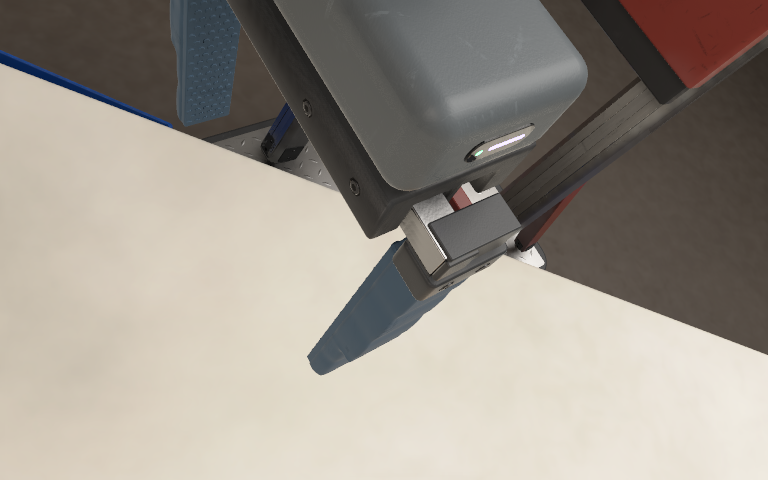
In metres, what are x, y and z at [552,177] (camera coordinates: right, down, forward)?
(0.204, -0.076, 0.712)

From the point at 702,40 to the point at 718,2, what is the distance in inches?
1.30

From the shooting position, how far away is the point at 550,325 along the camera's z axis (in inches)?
20.08

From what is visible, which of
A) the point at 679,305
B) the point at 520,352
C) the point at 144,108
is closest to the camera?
the point at 520,352

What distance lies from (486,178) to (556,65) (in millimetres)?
41

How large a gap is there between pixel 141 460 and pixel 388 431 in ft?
0.545

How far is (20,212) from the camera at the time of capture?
0.410 m

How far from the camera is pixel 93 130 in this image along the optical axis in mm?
453

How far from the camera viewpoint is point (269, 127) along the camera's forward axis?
1.172 m

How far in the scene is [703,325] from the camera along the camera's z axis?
1.570 m

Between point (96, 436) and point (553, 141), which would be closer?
point (96, 436)

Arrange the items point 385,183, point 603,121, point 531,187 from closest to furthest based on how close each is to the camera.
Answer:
point 385,183 < point 603,121 < point 531,187

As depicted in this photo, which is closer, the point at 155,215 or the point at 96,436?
the point at 96,436

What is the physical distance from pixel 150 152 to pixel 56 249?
10.2cm

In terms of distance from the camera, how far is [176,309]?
41.6 cm

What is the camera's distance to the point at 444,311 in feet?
1.585

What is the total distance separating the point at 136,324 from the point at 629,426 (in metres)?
0.399

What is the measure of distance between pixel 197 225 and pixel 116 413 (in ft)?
0.473

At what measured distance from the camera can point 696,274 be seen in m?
1.641

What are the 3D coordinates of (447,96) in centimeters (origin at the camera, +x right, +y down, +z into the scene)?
(1.2, -2.7, 10.9)

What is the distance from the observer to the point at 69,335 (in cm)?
38.7

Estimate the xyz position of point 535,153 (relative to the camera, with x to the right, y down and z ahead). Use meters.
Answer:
(0.423, -0.242, 1.640)

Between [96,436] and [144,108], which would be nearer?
[96,436]
